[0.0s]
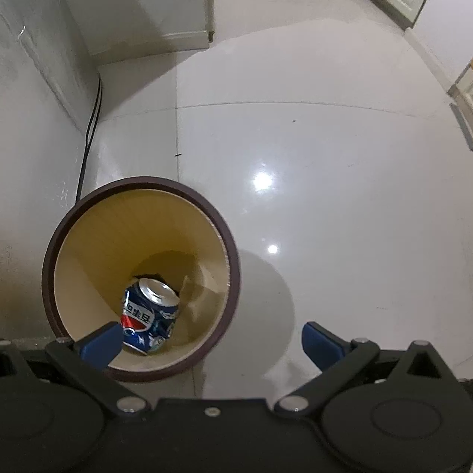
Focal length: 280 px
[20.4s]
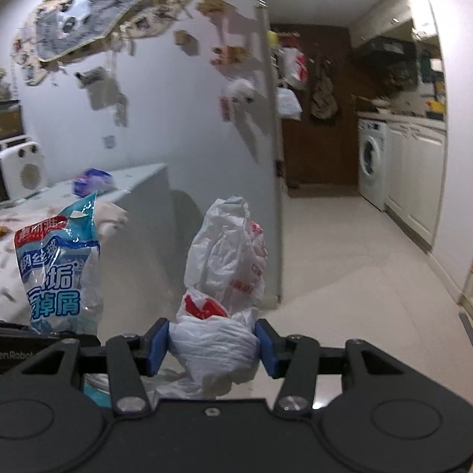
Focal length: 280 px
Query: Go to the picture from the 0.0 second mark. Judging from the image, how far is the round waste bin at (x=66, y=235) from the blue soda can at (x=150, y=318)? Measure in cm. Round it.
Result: 17
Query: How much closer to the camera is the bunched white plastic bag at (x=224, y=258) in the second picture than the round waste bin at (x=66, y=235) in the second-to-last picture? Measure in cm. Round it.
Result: 18
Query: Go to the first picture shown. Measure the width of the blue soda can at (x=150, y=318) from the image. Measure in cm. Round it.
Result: 8
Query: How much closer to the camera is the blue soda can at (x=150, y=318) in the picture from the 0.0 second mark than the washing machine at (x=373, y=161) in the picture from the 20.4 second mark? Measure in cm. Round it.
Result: 178
